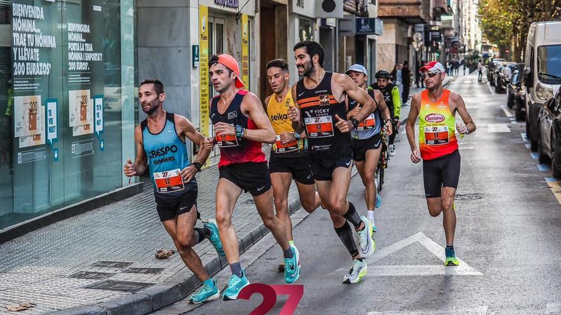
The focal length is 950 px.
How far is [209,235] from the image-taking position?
25.6 feet

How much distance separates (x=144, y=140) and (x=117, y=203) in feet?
17.9

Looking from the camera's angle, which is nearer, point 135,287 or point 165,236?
point 135,287

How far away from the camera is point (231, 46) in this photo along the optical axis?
19.5m

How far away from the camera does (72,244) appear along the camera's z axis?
974cm

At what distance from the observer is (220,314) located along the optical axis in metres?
7.14

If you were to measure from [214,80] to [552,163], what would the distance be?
9502 millimetres

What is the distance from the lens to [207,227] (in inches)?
309

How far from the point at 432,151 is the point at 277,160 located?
149 cm

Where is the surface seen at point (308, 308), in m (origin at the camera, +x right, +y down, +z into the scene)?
(0.22, 1.15, 7.22)

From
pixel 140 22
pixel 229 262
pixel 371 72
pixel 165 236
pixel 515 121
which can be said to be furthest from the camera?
pixel 371 72

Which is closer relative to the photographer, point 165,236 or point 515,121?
point 165,236

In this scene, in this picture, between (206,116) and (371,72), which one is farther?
(371,72)

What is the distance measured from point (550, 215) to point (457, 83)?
64004mm

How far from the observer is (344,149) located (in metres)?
8.22

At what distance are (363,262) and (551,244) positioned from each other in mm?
2439

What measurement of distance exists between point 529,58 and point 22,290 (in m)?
17.8

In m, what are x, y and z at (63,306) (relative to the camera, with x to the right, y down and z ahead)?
(-1.59, 1.09, 6.96)

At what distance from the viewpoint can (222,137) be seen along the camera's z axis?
7.51m

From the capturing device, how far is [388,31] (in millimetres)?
54471

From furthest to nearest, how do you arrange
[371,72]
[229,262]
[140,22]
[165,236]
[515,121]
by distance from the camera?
[371,72], [515,121], [140,22], [165,236], [229,262]

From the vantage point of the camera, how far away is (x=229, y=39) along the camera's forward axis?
1936cm

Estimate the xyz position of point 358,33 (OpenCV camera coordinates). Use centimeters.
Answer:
(315, -498, 3809)
